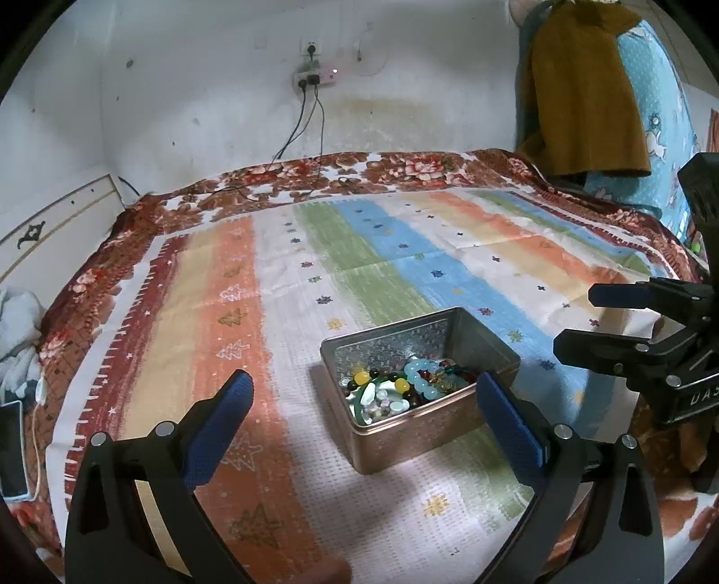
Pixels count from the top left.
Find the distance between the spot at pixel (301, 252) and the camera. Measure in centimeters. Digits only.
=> 51.5
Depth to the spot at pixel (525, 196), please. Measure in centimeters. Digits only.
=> 95.9
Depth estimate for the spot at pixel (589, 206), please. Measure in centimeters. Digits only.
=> 82.3
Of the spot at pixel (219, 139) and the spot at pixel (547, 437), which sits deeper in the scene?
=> spot at pixel (219, 139)
